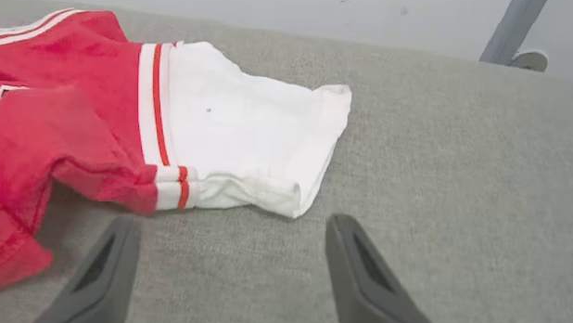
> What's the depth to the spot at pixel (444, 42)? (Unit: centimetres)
Approx. 53.2 cm
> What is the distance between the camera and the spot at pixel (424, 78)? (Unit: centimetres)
Approx. 33.4 cm
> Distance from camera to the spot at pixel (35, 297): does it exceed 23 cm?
No
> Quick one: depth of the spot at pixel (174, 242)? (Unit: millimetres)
Approx. 210 mm
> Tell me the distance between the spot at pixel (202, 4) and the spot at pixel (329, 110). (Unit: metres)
Approx. 0.296 m
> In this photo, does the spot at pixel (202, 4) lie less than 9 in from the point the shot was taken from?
No
